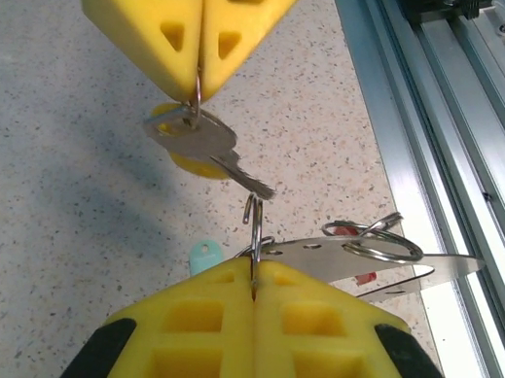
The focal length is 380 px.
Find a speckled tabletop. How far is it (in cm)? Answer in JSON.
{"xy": [55, 202], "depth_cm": 29.9}
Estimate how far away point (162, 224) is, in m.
0.271
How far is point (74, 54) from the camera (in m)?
0.393
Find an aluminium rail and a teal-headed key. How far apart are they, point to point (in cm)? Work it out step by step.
Aluminium rail: pixel (446, 107), depth ≈ 27.8 cm
Teal-headed key: pixel (203, 255), depth ≈ 25.3 cm
Difference across the image ≈ 20.3 cm
Depth difference = 27.8 − 25.3 = 2.5 cm
Total distance = √(difference across the image² + depth difference²) = √(20.3² + 2.5²) = 20.5 cm
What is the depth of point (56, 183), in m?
0.309
